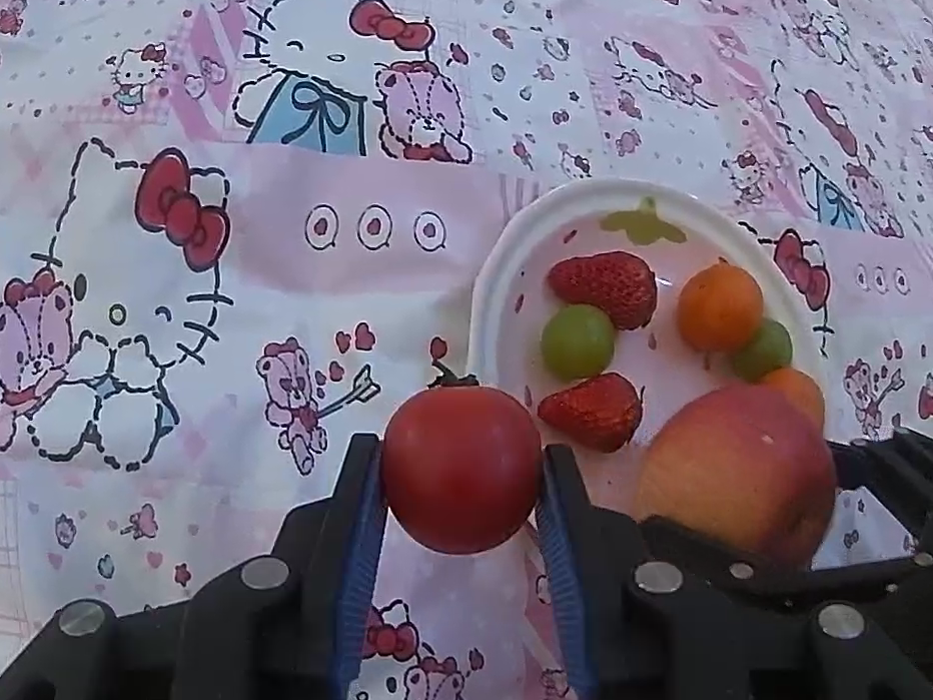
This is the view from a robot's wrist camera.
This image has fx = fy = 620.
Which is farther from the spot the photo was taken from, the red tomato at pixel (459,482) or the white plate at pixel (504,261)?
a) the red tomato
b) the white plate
b
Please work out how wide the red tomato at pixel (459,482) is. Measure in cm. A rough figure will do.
3 cm
